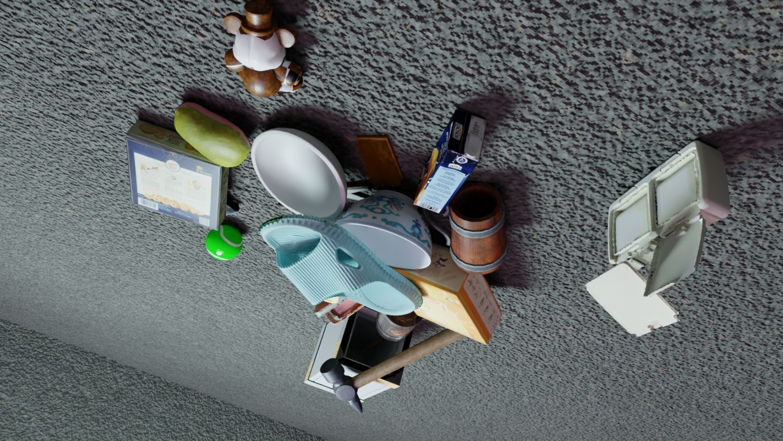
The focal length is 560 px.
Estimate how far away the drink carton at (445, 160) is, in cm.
67.1
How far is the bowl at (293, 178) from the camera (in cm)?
76.5
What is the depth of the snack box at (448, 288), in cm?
90.3
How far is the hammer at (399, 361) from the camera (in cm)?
107.3
